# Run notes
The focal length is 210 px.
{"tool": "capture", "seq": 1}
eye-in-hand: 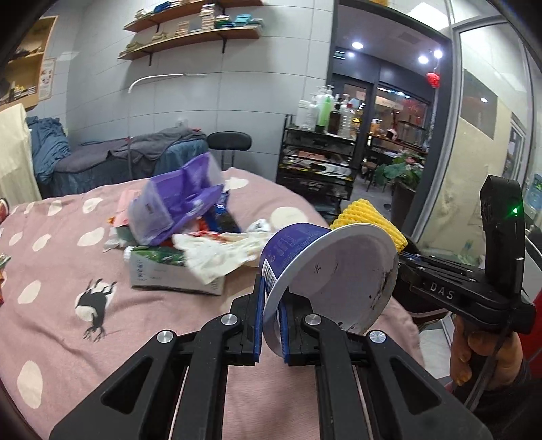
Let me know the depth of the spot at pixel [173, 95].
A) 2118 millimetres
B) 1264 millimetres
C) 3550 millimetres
B
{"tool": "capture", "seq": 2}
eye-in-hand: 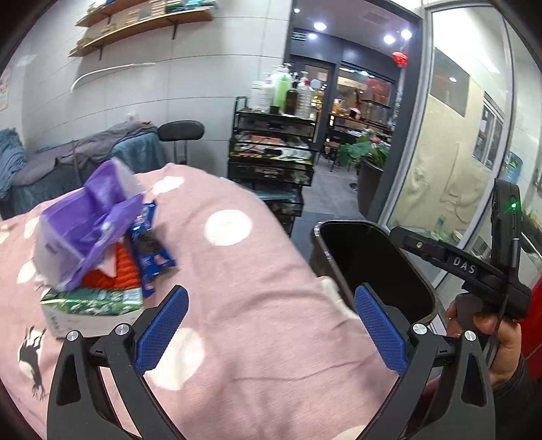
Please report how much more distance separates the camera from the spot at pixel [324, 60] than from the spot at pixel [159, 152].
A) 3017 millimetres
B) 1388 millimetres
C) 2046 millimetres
C
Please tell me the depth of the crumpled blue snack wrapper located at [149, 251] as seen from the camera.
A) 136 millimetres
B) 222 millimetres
B
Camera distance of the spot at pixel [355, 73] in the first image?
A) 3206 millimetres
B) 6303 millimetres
A
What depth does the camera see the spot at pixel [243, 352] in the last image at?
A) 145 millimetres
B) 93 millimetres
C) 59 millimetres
A
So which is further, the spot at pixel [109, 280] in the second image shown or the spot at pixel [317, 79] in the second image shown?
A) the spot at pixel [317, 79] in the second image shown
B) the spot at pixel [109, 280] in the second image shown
A
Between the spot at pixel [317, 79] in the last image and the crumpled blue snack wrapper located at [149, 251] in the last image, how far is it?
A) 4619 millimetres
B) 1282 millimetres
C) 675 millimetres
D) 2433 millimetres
A
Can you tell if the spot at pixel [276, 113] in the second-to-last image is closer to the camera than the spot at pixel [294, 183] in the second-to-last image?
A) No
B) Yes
A
